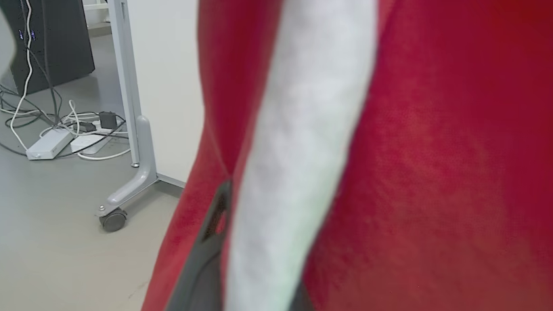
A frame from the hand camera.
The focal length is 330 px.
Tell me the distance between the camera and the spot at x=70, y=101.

about 60 inches

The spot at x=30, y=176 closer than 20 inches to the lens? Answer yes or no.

no

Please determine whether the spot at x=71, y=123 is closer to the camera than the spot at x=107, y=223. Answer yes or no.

no

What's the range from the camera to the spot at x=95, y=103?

about 61 inches

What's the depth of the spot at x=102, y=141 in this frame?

about 47 inches

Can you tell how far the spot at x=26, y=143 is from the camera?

about 45 inches

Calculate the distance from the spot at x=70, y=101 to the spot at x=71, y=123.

about 14 inches

